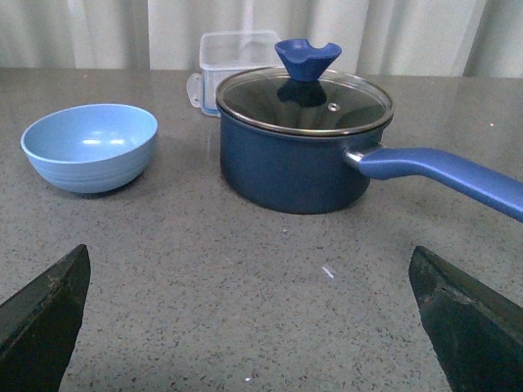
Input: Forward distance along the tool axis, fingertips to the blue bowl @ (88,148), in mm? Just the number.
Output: 323
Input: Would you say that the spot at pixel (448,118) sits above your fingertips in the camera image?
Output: yes
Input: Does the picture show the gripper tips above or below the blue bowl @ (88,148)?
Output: below
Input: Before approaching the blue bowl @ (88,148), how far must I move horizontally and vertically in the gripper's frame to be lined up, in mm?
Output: 149 left, 135 down
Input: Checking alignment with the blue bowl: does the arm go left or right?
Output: left
